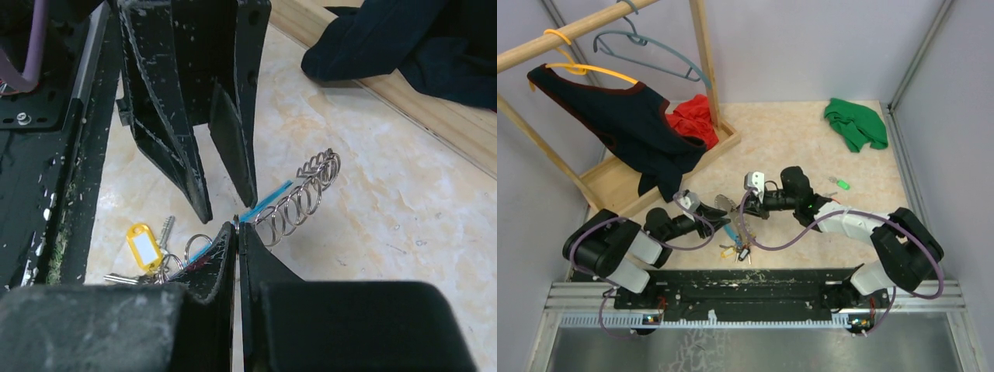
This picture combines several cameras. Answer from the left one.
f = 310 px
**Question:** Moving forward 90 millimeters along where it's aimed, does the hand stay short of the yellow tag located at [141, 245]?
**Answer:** no

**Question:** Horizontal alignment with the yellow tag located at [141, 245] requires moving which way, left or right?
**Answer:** left

